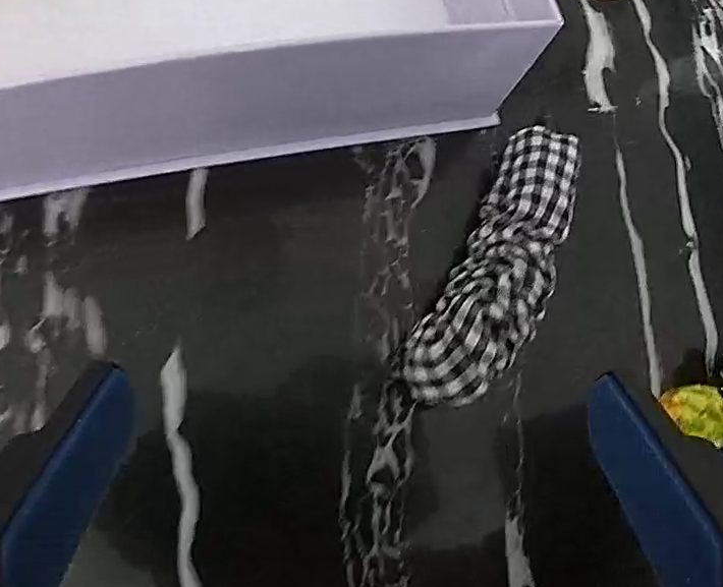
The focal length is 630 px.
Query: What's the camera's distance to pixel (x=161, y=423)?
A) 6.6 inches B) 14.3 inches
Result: A) 6.6 inches
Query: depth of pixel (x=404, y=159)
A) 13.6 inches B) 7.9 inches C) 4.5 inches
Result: B) 7.9 inches
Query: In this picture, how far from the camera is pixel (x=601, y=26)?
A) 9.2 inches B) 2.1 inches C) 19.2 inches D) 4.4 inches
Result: A) 9.2 inches
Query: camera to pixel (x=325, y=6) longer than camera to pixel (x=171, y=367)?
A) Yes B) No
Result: A) Yes
